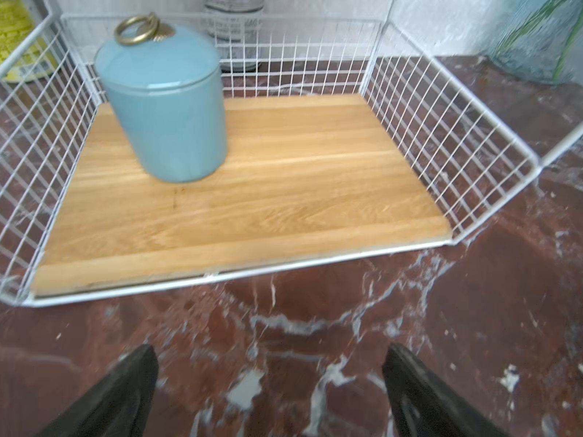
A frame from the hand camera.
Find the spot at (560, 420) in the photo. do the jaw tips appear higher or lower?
Higher.
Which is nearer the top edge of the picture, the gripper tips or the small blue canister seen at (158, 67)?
The small blue canister seen at (158, 67).
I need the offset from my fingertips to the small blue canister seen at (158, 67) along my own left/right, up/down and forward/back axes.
Left by 6.1 centimeters, up by 9.6 centimeters and forward by 9.3 centimeters.
